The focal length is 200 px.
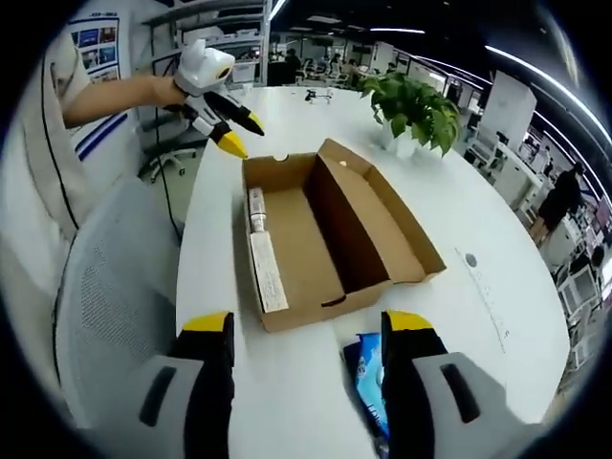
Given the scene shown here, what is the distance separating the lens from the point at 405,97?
44.5 cm

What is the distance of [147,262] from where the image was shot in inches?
9.91

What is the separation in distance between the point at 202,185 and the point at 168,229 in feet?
0.524

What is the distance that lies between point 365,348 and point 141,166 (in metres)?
2.486

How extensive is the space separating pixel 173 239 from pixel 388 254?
0.374m

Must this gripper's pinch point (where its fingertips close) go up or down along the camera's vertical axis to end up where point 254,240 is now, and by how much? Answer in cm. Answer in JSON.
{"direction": "up", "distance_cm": 3.5}

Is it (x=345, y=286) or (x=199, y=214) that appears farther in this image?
(x=199, y=214)

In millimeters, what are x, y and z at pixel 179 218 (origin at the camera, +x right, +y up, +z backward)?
(-999, 58, -1353)

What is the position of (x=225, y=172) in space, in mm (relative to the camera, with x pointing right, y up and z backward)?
(-209, 136, -473)

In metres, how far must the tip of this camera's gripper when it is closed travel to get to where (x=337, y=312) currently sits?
0.128

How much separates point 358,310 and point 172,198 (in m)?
1.778

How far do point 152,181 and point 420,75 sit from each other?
6.762 meters

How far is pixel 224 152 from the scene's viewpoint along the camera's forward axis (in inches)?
21.32

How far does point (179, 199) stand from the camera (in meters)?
1.479

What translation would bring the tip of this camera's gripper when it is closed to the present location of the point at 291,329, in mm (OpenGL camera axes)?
(-33, -88, -125)

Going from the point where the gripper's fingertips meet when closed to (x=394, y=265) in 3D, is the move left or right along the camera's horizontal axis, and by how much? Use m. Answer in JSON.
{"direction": "right", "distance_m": 0.108}

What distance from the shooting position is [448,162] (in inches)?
27.40

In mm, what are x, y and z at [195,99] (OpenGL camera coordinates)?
(-159, 180, -213)

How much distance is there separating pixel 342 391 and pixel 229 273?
9.69 inches

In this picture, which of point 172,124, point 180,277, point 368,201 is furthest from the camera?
point 172,124

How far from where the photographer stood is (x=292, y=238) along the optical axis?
35.3 centimetres

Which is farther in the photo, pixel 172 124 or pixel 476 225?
pixel 172 124

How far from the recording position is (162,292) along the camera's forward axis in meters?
0.264

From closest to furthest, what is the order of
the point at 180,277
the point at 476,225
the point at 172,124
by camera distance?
1. the point at 180,277
2. the point at 476,225
3. the point at 172,124

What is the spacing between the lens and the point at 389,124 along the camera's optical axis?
56.7 centimetres

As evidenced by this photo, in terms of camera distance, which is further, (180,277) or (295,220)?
(295,220)

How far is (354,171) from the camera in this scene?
0.457 meters
